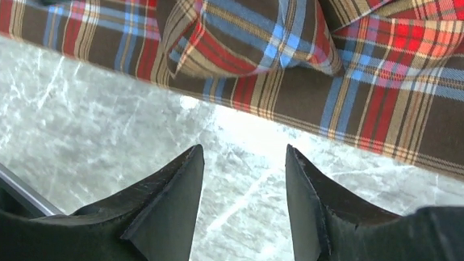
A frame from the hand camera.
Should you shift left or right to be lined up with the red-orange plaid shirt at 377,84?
Right
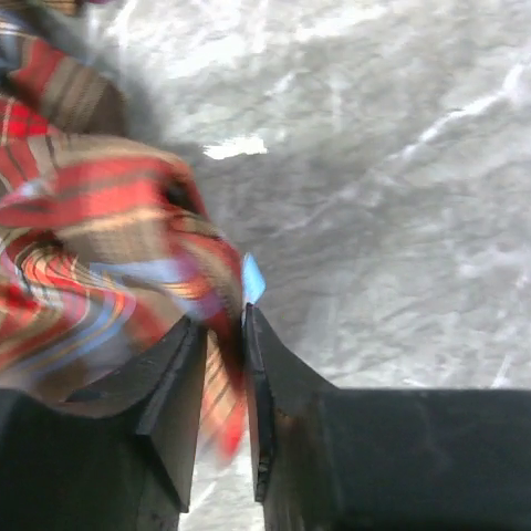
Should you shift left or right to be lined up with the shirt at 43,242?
Left
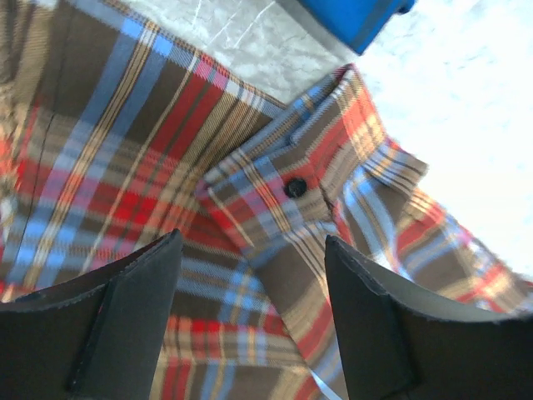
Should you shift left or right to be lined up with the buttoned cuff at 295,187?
Right
